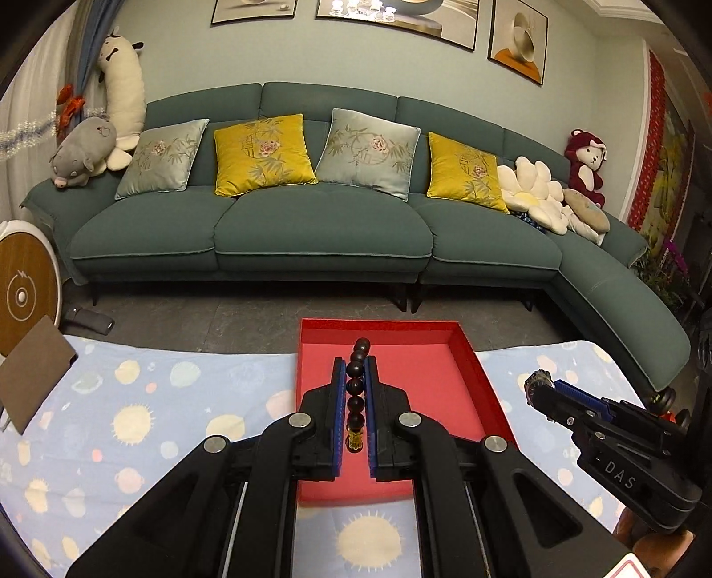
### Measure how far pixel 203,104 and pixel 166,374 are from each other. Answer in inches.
Around 55 inches.

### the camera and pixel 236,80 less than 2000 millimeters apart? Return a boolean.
true

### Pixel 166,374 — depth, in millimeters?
About 308 millimeters.

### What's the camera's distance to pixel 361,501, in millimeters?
I'd estimate 228 millimeters.

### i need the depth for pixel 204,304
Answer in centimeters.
99 centimeters, roughly.

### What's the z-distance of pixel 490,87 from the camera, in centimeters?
The depth is 119 centimeters.

